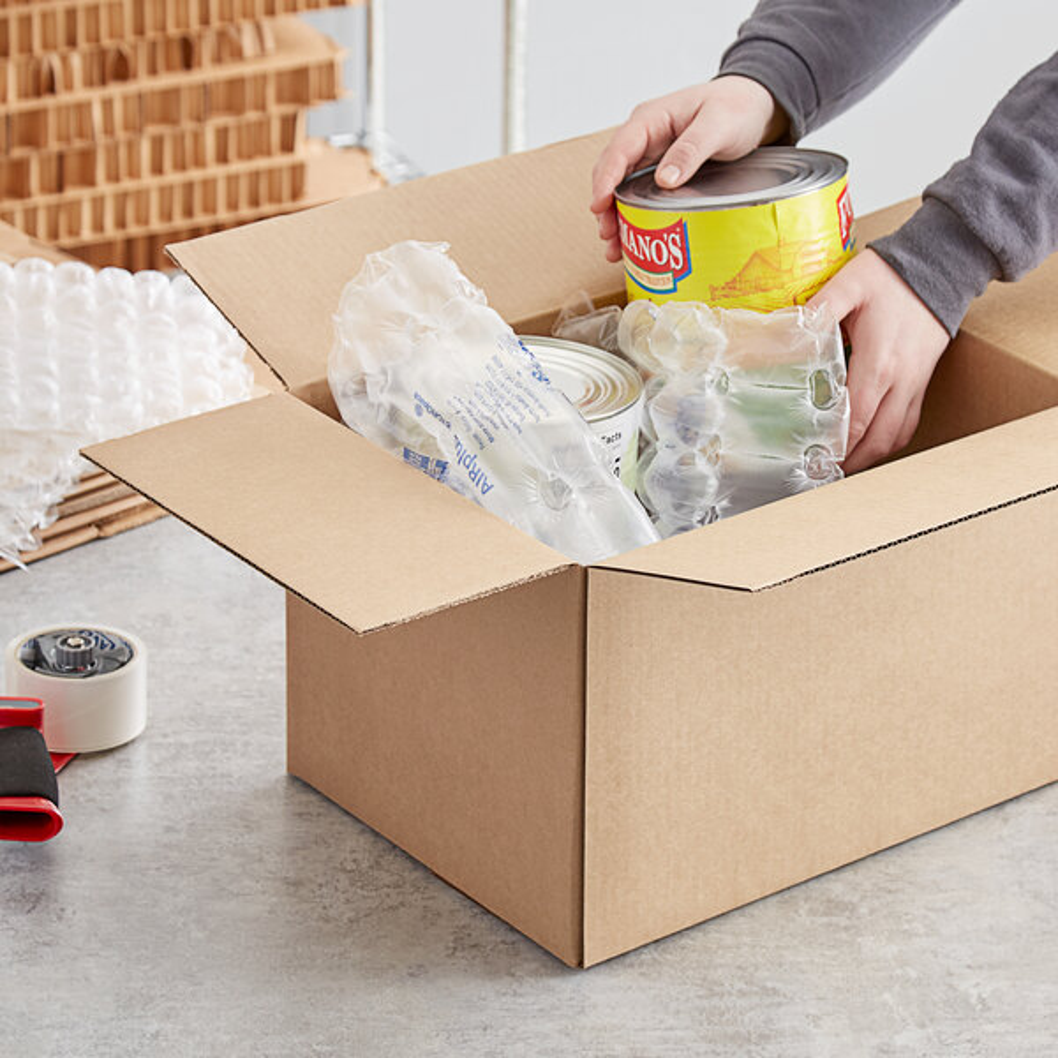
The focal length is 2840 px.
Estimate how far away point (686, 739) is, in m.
1.748
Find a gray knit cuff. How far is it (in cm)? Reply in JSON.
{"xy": [940, 261], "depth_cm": 189.4}
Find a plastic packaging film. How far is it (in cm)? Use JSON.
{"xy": [473, 404], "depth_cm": 177.1}
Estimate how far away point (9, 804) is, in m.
1.864
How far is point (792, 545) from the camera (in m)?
1.644
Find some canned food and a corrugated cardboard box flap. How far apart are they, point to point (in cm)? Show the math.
Canned food: at (737, 230), depth ≈ 186.4 cm
Corrugated cardboard box flap: at (325, 510), depth ≈ 169.6 cm
Difference in the image plane ≈ 31.8 cm
Depth difference = 186.4 - 169.6 = 16.8 cm
Total distance = sqrt(difference in the image plane^2 + depth difference^2) = sqrt(31.8^2 + 16.8^2) = 36.0 cm
